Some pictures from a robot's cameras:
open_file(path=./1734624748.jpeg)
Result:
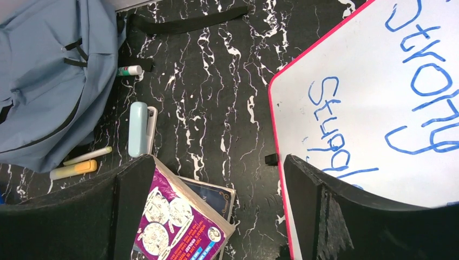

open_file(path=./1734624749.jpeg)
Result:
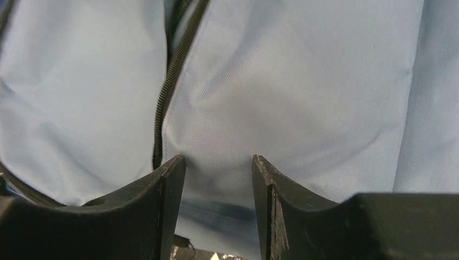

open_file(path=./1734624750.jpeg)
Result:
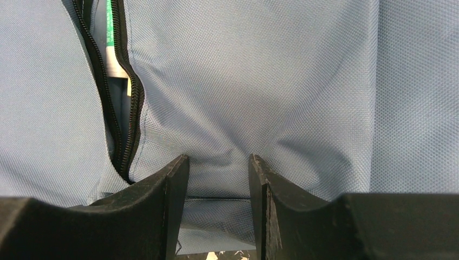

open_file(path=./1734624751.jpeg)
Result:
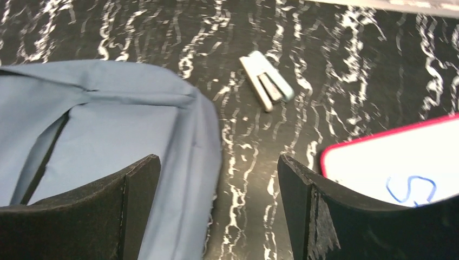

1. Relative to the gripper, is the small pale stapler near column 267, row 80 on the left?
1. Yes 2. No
2.
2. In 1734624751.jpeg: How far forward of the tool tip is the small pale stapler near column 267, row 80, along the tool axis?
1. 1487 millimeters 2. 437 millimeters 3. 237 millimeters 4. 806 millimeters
3.
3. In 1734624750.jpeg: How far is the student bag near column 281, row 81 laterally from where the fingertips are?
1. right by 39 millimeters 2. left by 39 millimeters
1.
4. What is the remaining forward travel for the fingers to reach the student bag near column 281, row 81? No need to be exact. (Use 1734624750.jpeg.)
30 millimeters
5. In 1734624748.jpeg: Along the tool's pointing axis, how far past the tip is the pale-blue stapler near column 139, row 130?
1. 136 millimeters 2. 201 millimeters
2.
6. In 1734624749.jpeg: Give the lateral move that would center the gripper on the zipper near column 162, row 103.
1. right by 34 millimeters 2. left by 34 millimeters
2.
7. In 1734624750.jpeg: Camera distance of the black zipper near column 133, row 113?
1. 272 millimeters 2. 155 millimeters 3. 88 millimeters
2.
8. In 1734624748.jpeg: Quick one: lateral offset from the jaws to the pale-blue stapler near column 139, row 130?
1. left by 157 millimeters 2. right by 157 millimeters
1.
